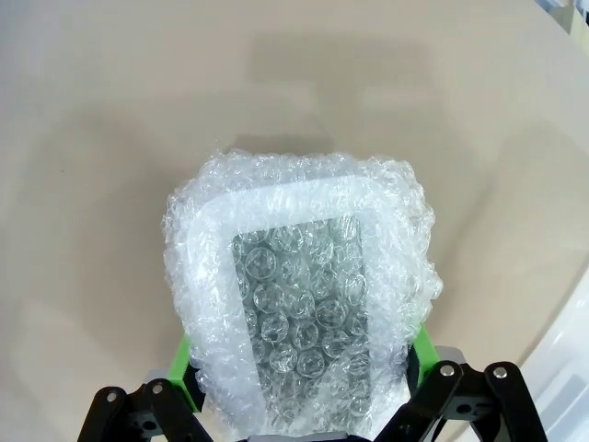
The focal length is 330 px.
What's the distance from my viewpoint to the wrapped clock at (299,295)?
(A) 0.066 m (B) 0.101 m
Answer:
(B) 0.101 m
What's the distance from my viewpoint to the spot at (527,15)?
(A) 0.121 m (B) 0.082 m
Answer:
(A) 0.121 m
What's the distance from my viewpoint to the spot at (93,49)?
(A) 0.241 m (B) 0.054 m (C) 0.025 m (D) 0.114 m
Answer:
(D) 0.114 m
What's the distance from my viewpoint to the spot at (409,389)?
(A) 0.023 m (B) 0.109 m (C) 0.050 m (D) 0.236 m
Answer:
(B) 0.109 m
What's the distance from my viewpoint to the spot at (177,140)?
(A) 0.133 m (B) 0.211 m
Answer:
(A) 0.133 m
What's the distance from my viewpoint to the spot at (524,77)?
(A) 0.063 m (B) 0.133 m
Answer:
(B) 0.133 m
